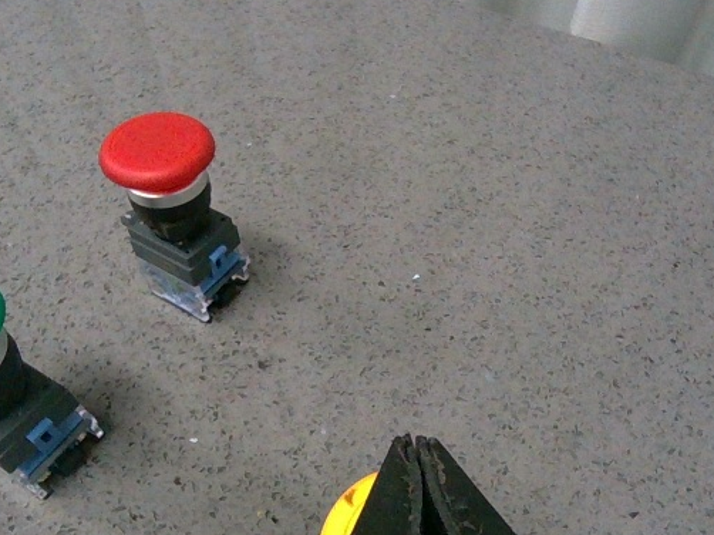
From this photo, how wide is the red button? 3.8 cm
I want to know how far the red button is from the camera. 19.1 cm
